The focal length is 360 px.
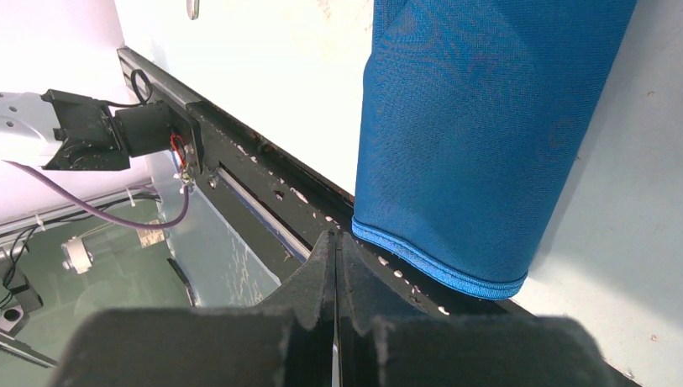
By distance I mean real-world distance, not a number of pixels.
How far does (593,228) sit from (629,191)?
0.017m

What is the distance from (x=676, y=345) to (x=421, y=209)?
0.304 ft

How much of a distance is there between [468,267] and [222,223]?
382 millimetres

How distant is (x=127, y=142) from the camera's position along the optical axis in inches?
17.38

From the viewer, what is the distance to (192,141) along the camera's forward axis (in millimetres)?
434

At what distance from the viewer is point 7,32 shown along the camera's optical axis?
0.578m

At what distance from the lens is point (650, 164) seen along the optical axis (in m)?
0.106

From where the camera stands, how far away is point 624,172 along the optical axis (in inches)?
4.38

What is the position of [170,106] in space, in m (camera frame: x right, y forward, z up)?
(-0.218, 0.461, 0.111)

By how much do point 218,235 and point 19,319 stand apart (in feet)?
2.079

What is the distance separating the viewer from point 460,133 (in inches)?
5.09

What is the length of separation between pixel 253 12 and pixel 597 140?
0.751 ft

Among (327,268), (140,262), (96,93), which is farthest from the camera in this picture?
(140,262)

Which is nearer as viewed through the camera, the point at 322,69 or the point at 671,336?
the point at 671,336

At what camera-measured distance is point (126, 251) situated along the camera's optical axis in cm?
80.9

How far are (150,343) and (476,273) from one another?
131 mm

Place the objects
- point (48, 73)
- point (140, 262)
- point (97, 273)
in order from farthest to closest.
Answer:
point (140, 262)
point (97, 273)
point (48, 73)

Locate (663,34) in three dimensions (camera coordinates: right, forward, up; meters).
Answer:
(0.085, 0.096, 0.042)

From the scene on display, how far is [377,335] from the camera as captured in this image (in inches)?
1.37

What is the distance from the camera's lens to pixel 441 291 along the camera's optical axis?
0.193 meters

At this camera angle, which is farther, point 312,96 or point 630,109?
point 312,96

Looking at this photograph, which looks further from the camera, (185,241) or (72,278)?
(72,278)

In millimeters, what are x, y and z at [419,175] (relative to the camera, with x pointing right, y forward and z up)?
(32, 149, 7)
